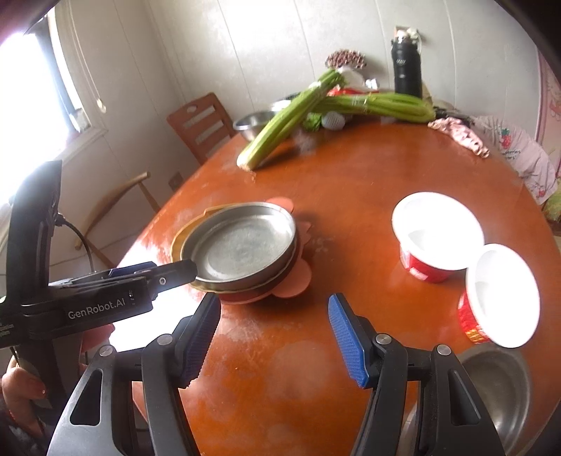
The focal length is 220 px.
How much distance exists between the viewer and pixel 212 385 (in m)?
0.179

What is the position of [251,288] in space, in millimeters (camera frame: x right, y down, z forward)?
(-24, 47, 208)

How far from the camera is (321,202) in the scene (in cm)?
32.4

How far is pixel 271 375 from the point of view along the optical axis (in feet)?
0.582

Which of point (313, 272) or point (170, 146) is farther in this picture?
point (170, 146)

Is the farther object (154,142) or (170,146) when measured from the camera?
(170,146)

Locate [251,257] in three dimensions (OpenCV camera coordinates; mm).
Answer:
(-29, 19, 245)

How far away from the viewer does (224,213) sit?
11.70 inches

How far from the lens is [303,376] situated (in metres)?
0.170

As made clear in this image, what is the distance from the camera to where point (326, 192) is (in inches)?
13.39

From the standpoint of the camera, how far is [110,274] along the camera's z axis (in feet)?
0.515

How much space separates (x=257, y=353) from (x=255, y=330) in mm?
25

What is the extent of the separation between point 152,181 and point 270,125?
0.960 meters

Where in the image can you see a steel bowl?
[498, 386]

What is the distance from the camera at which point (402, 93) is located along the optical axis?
0.497 m

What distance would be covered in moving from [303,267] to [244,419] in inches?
6.57

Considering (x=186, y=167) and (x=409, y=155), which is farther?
(x=186, y=167)

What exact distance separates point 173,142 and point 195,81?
1.430 feet
